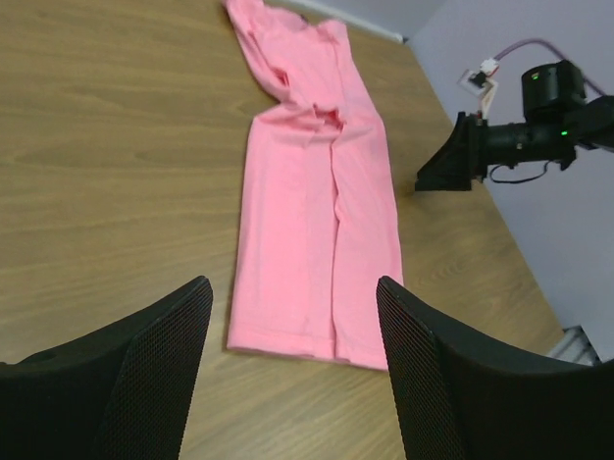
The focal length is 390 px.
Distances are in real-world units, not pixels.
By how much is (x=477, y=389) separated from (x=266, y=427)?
0.313 metres

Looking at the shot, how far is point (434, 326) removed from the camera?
0.092 metres

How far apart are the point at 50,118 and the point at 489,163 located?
1.701 ft

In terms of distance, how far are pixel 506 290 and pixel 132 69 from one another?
26.22 inches

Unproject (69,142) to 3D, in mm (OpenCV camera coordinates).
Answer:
(-210, -77, 338)

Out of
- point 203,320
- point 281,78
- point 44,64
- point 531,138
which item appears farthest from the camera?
point 281,78

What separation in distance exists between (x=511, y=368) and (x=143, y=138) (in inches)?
15.53

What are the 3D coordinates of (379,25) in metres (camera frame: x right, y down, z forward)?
(0.162, -0.459, 0.862)

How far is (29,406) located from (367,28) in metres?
0.927

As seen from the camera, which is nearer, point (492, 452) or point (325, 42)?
point (492, 452)

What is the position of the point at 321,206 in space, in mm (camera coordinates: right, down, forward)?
(18, -30, 488)

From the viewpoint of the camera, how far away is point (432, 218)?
0.633 metres

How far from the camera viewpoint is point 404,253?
549 mm

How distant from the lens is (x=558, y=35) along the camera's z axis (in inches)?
28.15

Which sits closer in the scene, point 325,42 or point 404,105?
point 325,42

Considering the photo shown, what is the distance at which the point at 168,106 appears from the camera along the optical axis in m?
0.418

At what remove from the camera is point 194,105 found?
1.446 feet

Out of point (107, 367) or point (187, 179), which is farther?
point (187, 179)

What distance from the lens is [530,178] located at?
0.764 metres

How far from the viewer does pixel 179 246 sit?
356mm

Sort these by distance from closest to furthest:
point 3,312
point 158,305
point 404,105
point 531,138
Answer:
point 158,305
point 3,312
point 531,138
point 404,105

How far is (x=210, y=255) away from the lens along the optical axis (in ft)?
1.214

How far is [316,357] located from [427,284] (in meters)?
0.235
